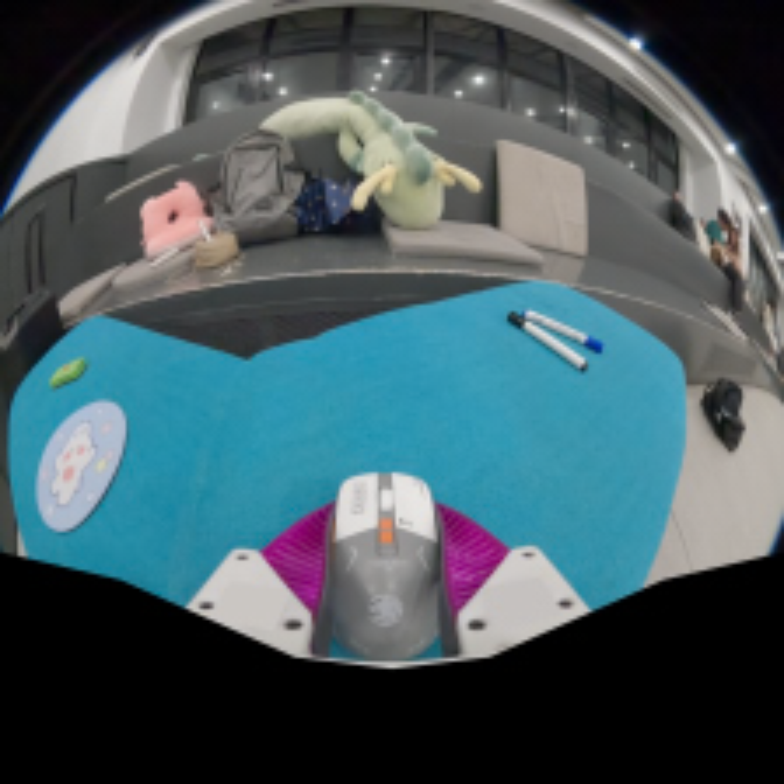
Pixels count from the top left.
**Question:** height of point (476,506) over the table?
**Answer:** roughly 0 mm

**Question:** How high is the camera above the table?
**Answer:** roughly 194 mm

